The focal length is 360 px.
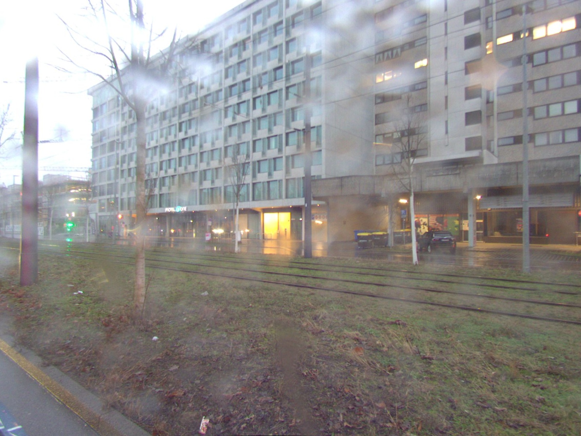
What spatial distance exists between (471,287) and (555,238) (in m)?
30.8

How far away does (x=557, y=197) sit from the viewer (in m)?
28.6

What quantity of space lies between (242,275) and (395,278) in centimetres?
421

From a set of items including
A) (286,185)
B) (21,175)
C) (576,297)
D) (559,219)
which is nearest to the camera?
(576,297)

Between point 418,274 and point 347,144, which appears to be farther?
point 347,144

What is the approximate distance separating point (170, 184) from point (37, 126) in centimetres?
5432

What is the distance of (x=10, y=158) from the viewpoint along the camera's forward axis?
1236 cm

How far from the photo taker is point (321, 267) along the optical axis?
41.5ft

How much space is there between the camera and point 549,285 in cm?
904

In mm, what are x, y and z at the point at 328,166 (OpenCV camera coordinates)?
(4300, -5644, 41467)

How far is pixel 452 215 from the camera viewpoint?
1506 inches

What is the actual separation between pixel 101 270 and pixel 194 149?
4720 cm

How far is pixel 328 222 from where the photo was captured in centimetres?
4094

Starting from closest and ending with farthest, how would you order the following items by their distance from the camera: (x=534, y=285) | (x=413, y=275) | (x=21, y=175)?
(x=21, y=175) → (x=534, y=285) → (x=413, y=275)

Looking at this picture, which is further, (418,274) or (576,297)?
(418,274)

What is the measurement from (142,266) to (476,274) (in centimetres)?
1115

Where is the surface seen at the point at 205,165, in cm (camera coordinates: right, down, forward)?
(-1295, -775, 5451)

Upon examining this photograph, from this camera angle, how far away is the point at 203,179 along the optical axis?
55.1m

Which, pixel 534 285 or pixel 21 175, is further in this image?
pixel 534 285

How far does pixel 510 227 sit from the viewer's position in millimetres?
46188

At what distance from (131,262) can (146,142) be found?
57.0 metres

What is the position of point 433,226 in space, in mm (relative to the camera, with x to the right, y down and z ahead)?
(15157, 911, 39374)

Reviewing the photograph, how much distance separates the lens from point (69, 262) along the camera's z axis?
14.3 metres
